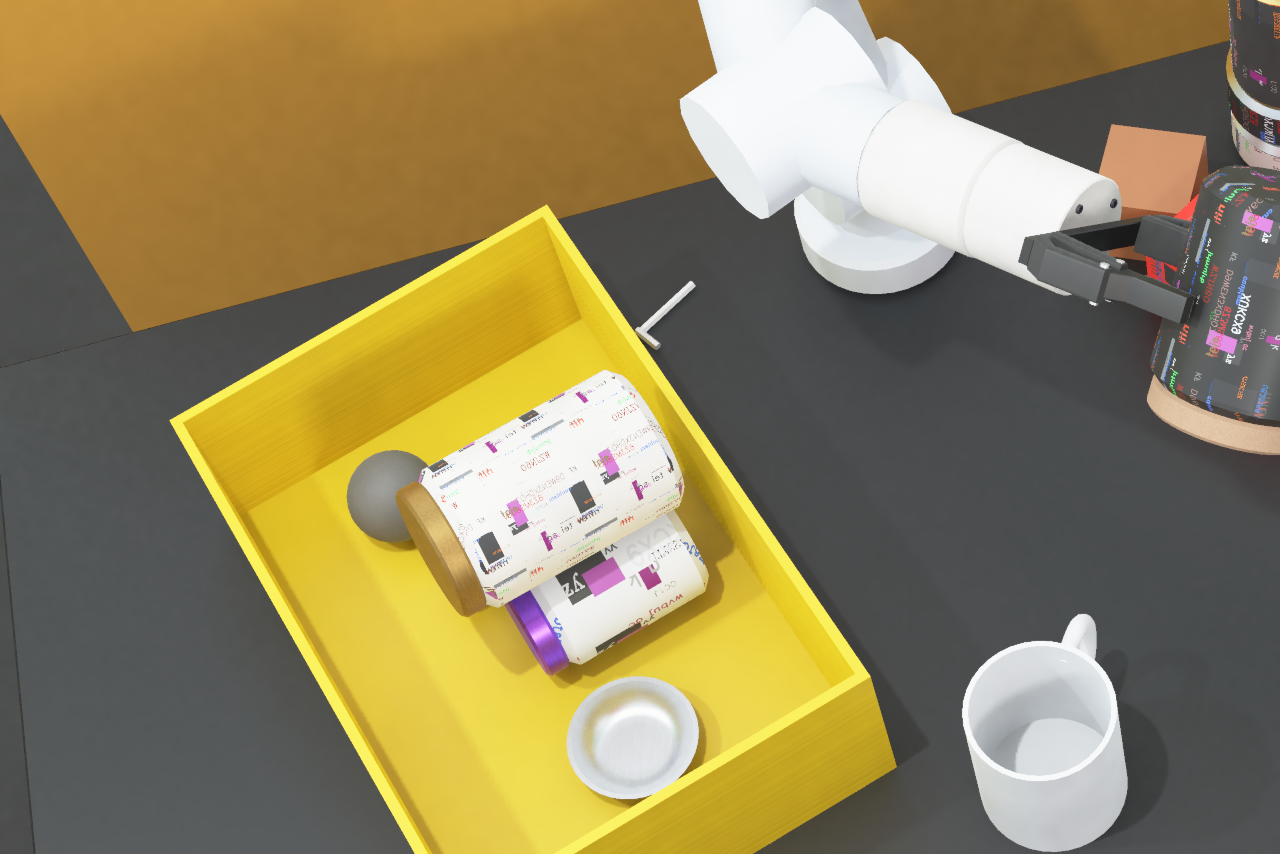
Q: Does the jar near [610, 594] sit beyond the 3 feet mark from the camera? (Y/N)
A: Y
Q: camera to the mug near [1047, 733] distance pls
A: approx. 6.1 feet
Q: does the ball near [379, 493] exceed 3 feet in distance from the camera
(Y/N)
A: Y
